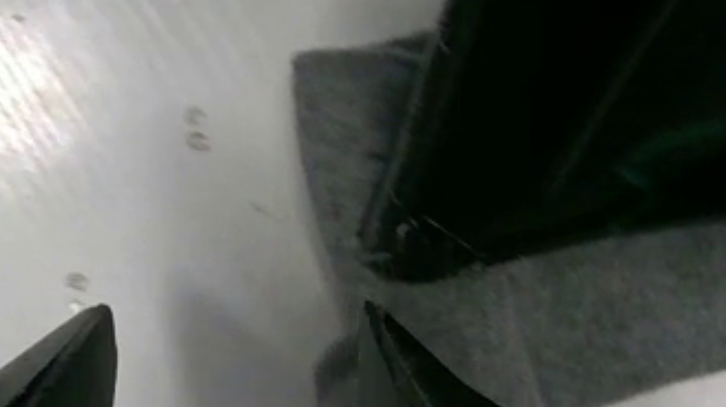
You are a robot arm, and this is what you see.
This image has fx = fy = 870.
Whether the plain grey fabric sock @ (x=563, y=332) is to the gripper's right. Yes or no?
Yes

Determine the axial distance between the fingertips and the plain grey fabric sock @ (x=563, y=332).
Looks like 2.1 cm.

